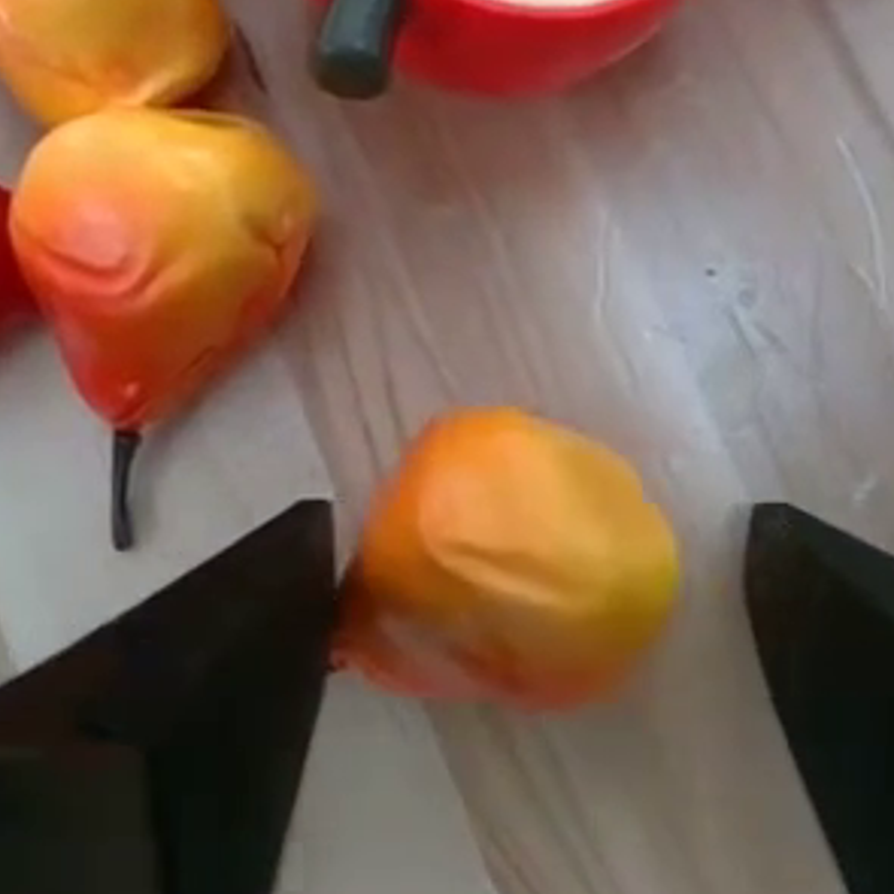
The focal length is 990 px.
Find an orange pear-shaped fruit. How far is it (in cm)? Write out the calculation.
Location: (162, 250)
Edges: (40, 306), (307, 176)
Apparent size = √((307 - 40)² + (306 - 176)²) = 297 px
True size ≈ 3.1 cm
Distance = focal length · true size / apparent size = 990 · 3.1 / 297 = 10.3 cm
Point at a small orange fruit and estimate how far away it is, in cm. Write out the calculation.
Location: (510, 562)
Edges: (369, 518), (665, 626)
Apparent size = √((665 - 369)² + (626 - 518)²) = 315 px
True size ≈ 3.0 cm
Distance = focal length · true size / apparent size = 990 · 3.0 / 315 = 9.4 cm
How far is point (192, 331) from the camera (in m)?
0.10
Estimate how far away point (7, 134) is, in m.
0.12
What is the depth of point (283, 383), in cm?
11.8
